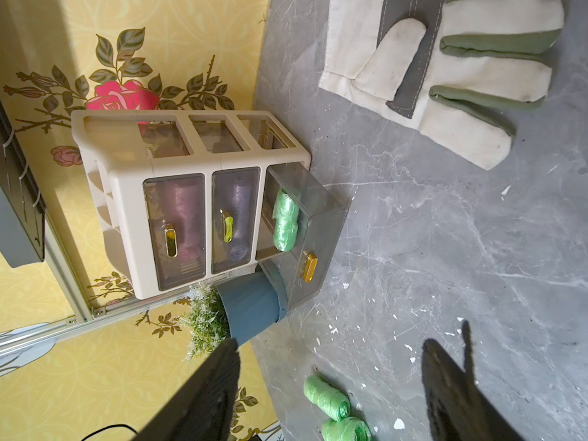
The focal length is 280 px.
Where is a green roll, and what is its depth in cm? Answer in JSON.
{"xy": [324, 395], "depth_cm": 47.7}
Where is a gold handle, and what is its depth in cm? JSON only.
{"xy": [310, 264], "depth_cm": 38.8}
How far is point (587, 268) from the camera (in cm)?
19.1
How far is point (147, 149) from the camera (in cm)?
34.2
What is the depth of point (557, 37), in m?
0.180
